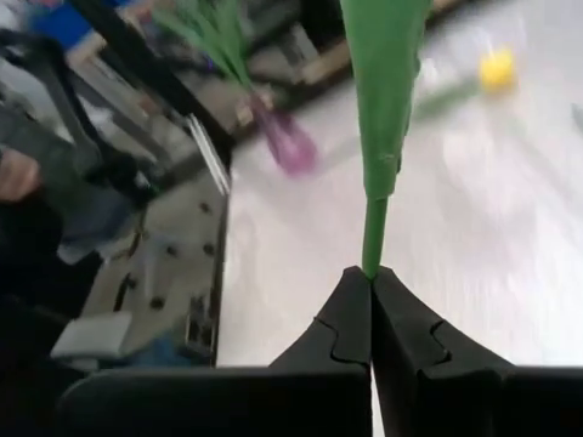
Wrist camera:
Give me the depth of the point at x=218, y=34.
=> 20.1 inches
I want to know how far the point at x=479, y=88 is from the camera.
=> 21.4 inches
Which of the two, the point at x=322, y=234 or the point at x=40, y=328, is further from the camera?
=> the point at x=40, y=328
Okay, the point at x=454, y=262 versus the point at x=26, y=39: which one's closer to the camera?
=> the point at x=454, y=262
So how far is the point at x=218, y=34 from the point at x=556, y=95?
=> 17.1 inches
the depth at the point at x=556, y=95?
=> 17.8 inches
